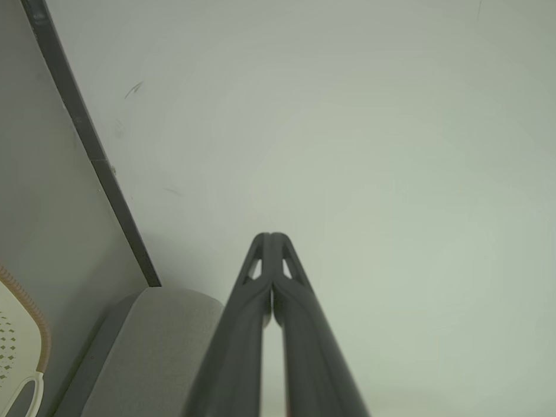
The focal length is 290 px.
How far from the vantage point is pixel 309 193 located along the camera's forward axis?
1.606ft

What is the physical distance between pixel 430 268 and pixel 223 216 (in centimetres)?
40.0

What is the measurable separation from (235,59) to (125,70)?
173 mm

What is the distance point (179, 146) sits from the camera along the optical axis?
1.568 ft

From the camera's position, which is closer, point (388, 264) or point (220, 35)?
point (220, 35)

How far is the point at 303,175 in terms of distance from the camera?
18.72 inches

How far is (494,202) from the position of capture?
0.462 metres

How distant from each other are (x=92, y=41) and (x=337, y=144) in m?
0.400

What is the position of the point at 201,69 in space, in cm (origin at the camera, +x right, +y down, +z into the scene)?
(-11.1, -20.2, 42.1)

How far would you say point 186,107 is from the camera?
0.449 meters

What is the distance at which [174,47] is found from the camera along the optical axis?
1.352 ft

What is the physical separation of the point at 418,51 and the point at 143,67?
392 millimetres

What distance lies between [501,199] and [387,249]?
0.650 ft

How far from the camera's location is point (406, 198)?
18.68 inches

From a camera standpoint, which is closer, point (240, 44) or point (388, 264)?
point (240, 44)

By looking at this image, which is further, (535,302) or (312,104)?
(535,302)

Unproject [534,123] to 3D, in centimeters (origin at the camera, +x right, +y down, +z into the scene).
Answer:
(37.1, -12.3, 40.4)

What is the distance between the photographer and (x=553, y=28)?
35.5 centimetres

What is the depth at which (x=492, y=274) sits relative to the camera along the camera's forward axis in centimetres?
53.1

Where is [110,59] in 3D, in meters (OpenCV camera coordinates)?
(-0.253, -0.225, 0.430)

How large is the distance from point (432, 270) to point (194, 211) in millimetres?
462
